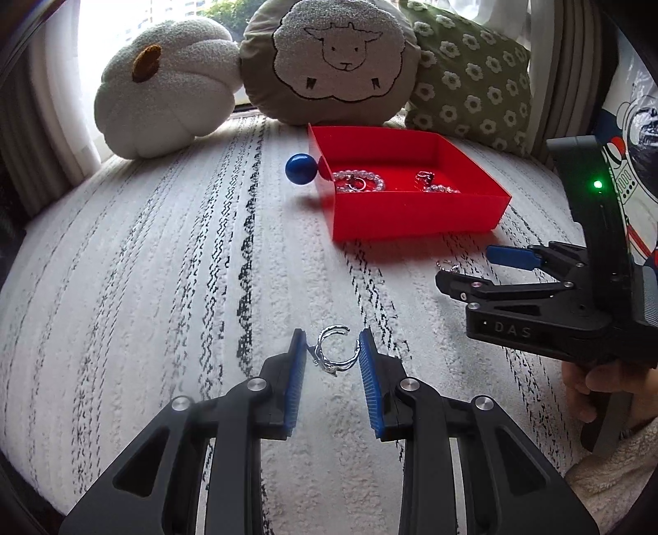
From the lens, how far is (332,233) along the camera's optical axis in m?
0.22

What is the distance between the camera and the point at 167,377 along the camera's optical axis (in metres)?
0.14

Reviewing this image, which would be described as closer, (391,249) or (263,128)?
(391,249)

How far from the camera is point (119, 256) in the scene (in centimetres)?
20.9

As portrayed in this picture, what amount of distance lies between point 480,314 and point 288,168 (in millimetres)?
217

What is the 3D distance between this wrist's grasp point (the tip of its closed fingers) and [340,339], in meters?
0.04

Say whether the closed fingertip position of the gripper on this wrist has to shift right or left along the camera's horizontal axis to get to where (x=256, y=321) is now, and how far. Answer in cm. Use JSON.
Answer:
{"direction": "left", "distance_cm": 5.0}

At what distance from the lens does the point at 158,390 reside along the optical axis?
0.13m

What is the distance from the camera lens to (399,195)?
0.19m

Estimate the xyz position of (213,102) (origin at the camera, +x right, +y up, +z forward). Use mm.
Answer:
(-207, 308, 345)

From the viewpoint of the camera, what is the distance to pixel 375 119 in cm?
43.3

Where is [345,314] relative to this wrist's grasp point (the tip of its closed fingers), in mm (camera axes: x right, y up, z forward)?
(13, 5, 49)

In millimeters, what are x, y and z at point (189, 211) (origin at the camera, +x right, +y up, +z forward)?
(-161, 72, 257)

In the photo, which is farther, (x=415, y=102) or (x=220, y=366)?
(x=415, y=102)

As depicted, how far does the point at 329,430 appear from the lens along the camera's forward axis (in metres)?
0.13

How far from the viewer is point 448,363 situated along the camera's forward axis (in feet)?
0.51

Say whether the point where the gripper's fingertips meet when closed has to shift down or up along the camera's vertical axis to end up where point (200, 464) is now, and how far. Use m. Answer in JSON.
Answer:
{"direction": "down", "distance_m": 0.024}

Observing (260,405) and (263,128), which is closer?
(260,405)

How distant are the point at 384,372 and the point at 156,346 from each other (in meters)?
0.16

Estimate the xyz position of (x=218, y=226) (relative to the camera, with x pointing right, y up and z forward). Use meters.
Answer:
(-0.113, 0.049, 0.240)

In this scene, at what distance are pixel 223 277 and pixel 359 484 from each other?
181 millimetres

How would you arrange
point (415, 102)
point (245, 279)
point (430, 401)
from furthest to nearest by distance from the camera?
point (415, 102) → point (245, 279) → point (430, 401)

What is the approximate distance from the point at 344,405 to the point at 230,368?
0.250 feet

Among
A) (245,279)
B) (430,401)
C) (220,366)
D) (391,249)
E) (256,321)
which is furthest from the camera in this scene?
(391,249)

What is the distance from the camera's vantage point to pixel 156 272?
19.7 cm

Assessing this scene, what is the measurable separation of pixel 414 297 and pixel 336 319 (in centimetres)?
6.5
